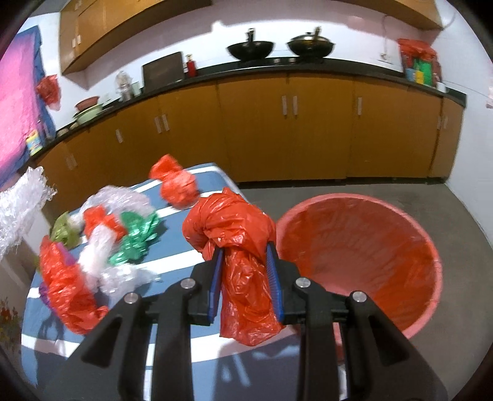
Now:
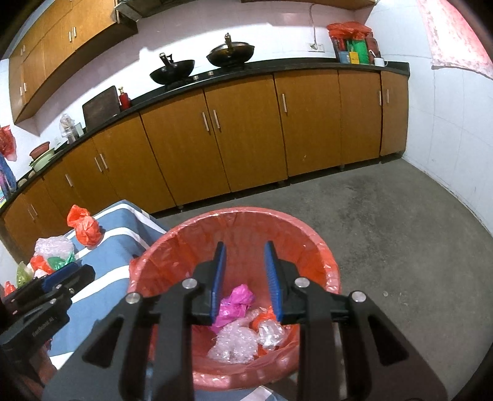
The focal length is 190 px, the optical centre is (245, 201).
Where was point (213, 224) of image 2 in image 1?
[336, 205]
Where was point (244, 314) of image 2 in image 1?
hidden
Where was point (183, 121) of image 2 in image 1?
[262, 100]
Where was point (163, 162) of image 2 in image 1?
[231, 135]
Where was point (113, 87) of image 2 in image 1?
[180, 53]
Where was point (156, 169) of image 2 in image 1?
[222, 141]
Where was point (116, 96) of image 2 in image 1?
[182, 62]
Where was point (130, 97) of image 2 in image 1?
[197, 66]
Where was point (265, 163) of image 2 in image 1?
[330, 159]
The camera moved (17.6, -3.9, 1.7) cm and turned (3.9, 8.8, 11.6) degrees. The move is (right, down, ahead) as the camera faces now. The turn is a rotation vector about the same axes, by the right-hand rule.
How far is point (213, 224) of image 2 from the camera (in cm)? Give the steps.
Same point in image 1: (336, 205)
Lens distortion: too large to triangulate
Estimated depth ≈ 33.1 cm
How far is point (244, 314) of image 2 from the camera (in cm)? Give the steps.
Same point in image 1: hidden, so can't triangulate
Estimated depth ≈ 33.6 cm
